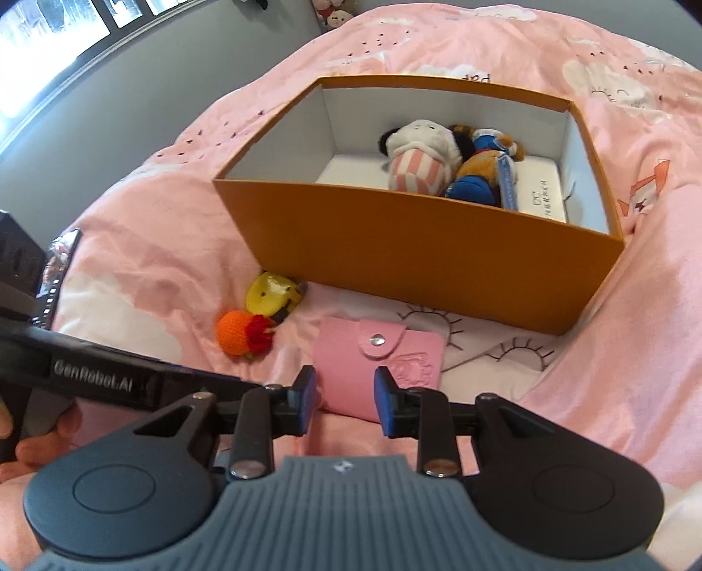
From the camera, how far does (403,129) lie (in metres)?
0.32

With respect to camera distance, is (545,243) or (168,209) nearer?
(545,243)

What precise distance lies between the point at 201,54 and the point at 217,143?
1179mm

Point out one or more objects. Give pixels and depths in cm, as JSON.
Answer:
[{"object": "yellow case", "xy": [270, 296], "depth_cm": 31.2}, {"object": "orange box", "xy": [416, 251], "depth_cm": 22.1}, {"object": "pink snap wallet", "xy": [344, 366], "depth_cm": 25.3}, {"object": "orange crochet ball", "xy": [237, 332], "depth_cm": 28.2}]

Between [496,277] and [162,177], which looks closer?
[496,277]

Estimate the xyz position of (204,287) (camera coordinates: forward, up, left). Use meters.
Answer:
(0.301, 0.008, 0.140)

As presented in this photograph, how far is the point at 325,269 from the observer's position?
28.4cm

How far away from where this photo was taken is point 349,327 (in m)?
0.27

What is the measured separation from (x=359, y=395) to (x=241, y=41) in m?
1.85

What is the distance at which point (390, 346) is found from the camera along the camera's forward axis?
0.25 m

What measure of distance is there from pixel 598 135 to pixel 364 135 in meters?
0.30

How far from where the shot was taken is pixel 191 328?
0.953ft

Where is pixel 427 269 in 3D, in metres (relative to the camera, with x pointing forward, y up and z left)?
(0.232, 0.019, -0.057)

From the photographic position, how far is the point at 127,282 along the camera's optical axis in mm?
272

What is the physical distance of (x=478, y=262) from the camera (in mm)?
206

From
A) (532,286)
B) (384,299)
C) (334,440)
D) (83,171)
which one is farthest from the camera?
(83,171)

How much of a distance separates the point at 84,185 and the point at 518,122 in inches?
57.52

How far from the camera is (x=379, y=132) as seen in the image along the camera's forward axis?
374mm
